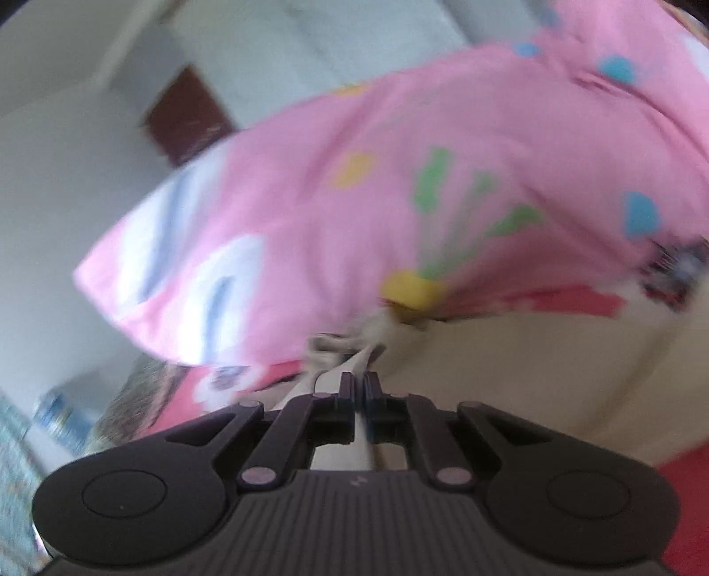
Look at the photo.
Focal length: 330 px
What distance separates the spot at (383, 231) from the camera? 0.350 m.
Could you check which is nearer to the camera, the spot at (223, 84) or the spot at (352, 299)? The spot at (352, 299).
From the camera, how far is the spot at (235, 194)? 0.445 m.
Please compute the straight-line distance between the spot at (352, 299) and the spot at (453, 331). 0.133 m.
Pick the nearer of the spot at (453, 331) and the spot at (172, 167). The spot at (453, 331).
